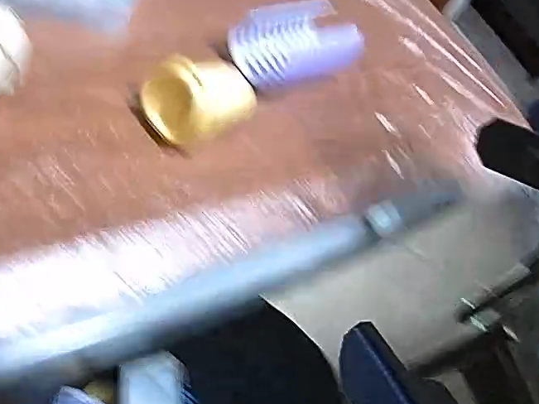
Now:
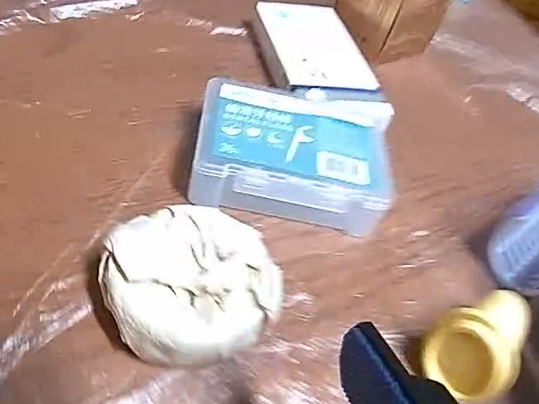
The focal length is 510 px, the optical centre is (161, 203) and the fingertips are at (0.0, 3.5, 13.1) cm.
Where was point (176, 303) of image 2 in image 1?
out of view
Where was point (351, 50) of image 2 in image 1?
out of view
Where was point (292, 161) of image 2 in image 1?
out of view
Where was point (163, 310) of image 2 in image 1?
out of view
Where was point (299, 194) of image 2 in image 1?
[60, 1]
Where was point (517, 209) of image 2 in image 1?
[256, 21]
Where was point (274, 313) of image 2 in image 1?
[22, 66]
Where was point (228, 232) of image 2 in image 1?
out of view
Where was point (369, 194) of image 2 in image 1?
[118, 4]
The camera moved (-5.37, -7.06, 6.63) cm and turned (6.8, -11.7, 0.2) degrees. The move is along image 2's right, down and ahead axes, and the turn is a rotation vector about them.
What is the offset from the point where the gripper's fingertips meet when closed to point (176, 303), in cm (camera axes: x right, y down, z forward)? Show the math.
Same point in image 1: out of view, so can't triangulate
Estimated depth ≈ 14.9 cm
Right of the camera = (x - centre x) · depth / focal length = (176 - 161) · 14.9 / 510 = 0.4 cm
Down from the camera = (y - centre y) · depth / focal length = (303 - 203) · 14.9 / 510 = 2.9 cm
Offset = (right, down, depth) - fingertips = (0.4, 2.9, 14.9) - (0.0, 3.5, 13.1) = (0.4, -0.6, 1.8) cm
If I closed now, would that point be between the fingertips? no
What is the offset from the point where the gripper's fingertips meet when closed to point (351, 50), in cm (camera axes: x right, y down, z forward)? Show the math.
Same point in image 1: out of view, so can't triangulate
Estimated depth ≈ 25.8 cm
Right of the camera ≈ 10.5 cm
Down from the camera ≈ -8.4 cm
Offset = (right, down, depth) - fingertips = (10.5, -8.4, 25.8) - (0.0, 3.5, 13.1) = (10.5, -11.9, 12.7) cm
If I closed now, would that point be between the fingertips? no
